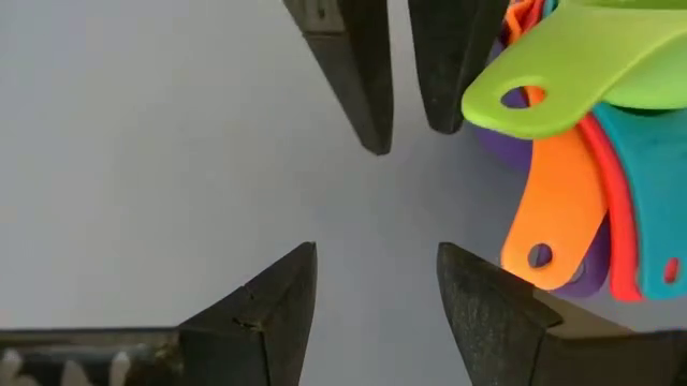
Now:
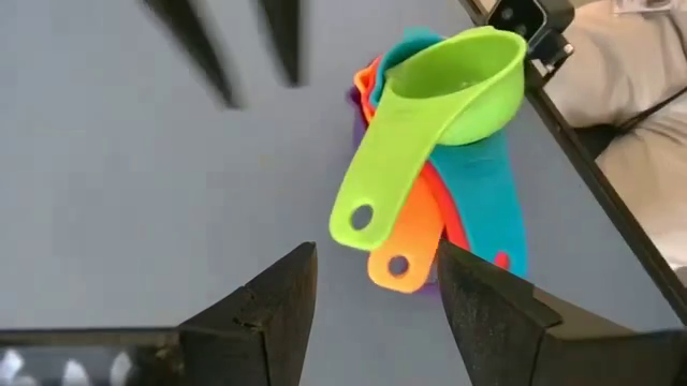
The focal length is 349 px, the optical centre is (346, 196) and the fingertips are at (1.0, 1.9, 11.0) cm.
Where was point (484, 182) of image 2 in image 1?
[672, 167]
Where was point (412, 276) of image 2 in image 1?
[556, 270]
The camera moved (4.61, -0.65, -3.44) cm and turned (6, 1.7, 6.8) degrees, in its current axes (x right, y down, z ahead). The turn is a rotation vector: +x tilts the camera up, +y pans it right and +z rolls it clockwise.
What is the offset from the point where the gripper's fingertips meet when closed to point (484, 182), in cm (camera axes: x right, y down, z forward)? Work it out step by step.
Match in image 1: (672, 167)
Lens distortion: small
Without the rotation = (672, 167) rotated by (-6, -1.7, -6.8) degrees = (647, 167)
Parallax in x = 647 - 484 = 163 px
Pixels from centre = 647 - 346 = 301 px
Depth = (focal length * move right - pixels from centre * move ahead) / parallax = (349 * 4.61 - 301 * (-3.44)) / 163 = (1608.89 - (-1035.44)) / 163 = 2644.33 / 163 = 16.2 cm
Right of the camera = (x - centre x) * depth / focal length = (484 - 346) * 16.2 / 349 = 6.4 cm
Down from the camera = (y - centre y) * depth / focal length = (182 - 196) * 16.2 / 349 = -0.6 cm
From the fingertips = (right, down, depth) - fingertips = (6.4, -0.6, 16.2) - (1.0, 1.9, 11.0) = (5.4, -2.5, 5.2) cm
Between the fingers? no
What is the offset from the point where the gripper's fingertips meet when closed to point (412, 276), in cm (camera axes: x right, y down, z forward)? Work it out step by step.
Match in image 1: (556, 270)
Lens distortion: small
Without the rotation = (556, 270) rotated by (-6, -1.7, -6.8) degrees = (556, 282)
Parallax in x = 556 - 412 = 144 px
Pixels from centre = 556 - 346 = 210 px
Depth = (focal length * move right - pixels from centre * move ahead) / parallax = (349 * 4.61 - 210 * (-3.44)) / 144 = (1608.89 - (-722.4)) / 144 = 2331.29 / 144 = 16.2 cm
Right of the camera = (x - centre x) * depth / focal length = (412 - 346) * 16.2 / 349 = 3.1 cm
Down from the camera = (y - centre y) * depth / focal length = (276 - 196) * 16.2 / 349 = 3.7 cm
From the fingertips = (right, down, depth) - fingertips = (3.1, 3.7, 16.2) - (1.0, 1.9, 11.0) = (2.1, 1.8, 5.2) cm
Between the fingers? no
